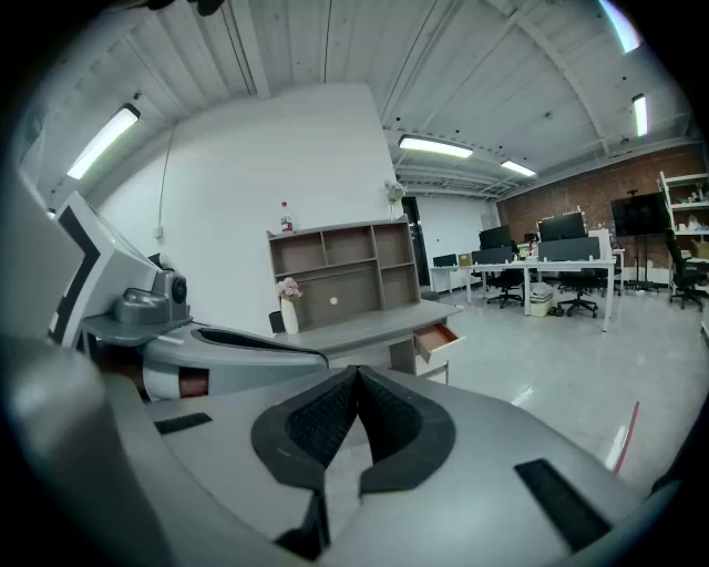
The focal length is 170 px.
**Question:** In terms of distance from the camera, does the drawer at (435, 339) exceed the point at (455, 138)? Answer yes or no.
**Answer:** No

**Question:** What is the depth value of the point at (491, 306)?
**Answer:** 2.538 metres

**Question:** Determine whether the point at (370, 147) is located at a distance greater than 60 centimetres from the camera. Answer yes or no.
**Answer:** Yes

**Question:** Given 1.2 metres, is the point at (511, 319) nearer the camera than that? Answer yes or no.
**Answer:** No

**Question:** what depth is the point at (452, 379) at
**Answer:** 1.155 metres

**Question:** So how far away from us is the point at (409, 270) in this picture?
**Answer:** 1.141 metres

